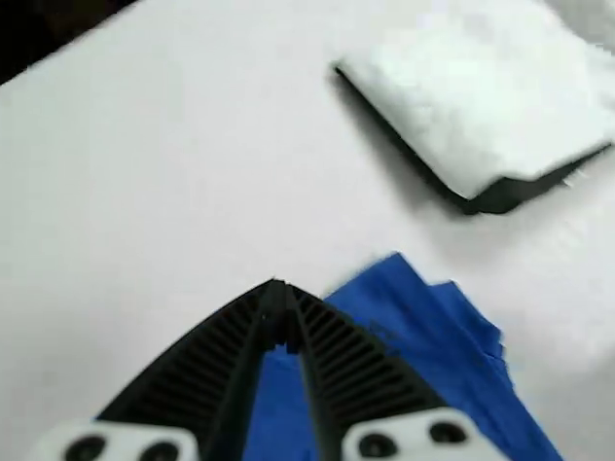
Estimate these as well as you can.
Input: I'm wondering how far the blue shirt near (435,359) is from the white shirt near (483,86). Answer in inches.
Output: 6.7 inches.
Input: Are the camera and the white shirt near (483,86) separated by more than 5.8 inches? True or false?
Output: True.
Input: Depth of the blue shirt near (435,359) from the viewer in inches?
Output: 10.7 inches.
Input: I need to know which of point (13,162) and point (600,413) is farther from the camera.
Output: Point (13,162).
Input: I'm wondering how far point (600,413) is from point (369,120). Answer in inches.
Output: 9.3 inches.
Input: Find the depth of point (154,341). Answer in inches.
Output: 11.3 inches.
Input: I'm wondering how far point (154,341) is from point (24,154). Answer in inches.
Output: 6.6 inches.
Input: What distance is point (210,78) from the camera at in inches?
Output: 12.8 inches.
